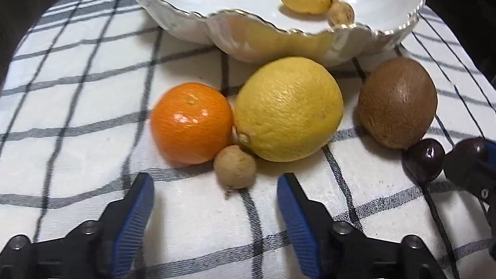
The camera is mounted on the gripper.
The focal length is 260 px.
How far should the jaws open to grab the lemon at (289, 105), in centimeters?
5.1

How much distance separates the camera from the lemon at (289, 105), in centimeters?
11.5

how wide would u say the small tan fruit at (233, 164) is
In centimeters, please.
2.1

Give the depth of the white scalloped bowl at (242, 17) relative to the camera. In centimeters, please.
12.4

